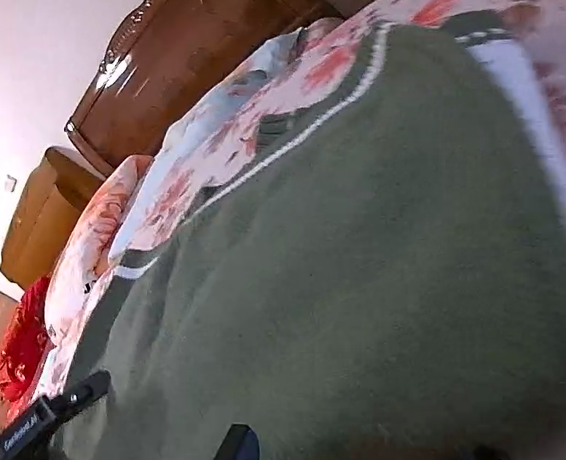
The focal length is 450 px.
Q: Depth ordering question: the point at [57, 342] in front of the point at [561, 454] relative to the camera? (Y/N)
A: N
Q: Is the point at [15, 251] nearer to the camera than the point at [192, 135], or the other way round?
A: the point at [192, 135]
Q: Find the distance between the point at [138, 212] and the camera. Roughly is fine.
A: roughly 1.2m
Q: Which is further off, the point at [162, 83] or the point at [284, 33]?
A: the point at [162, 83]
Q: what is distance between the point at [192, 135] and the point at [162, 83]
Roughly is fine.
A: roughly 0.9m
